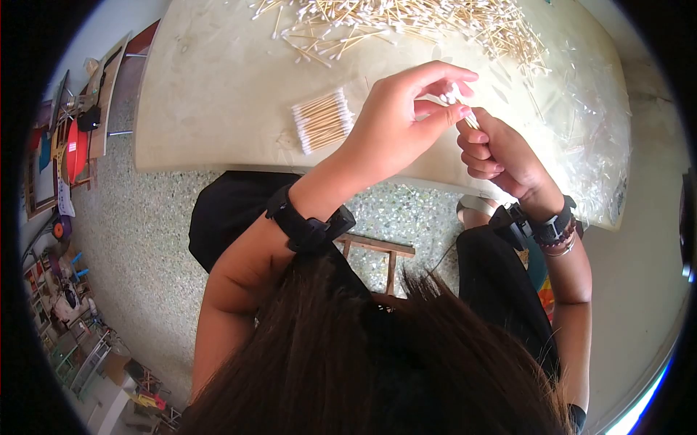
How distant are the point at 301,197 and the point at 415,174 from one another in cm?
19.2

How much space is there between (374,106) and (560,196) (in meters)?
0.21

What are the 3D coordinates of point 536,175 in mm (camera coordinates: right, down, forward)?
(168, -48, 156)

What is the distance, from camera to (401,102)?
0.434 feet

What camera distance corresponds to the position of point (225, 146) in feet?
0.93

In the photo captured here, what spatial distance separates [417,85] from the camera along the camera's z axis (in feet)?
0.42

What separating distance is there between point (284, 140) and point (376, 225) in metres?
0.52

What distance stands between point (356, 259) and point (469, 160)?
63.2 cm

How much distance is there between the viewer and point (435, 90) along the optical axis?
161mm

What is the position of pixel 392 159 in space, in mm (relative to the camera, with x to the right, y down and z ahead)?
(25, -48, 155)

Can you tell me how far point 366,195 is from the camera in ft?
2.37

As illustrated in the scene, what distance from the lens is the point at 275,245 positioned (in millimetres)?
182

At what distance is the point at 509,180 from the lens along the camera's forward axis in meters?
0.19

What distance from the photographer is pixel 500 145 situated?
164mm

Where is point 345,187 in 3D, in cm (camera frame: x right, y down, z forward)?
(-0.9, -2.9, 16.5)

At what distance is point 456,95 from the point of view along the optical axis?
150mm

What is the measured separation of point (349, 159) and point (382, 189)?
1.864 feet
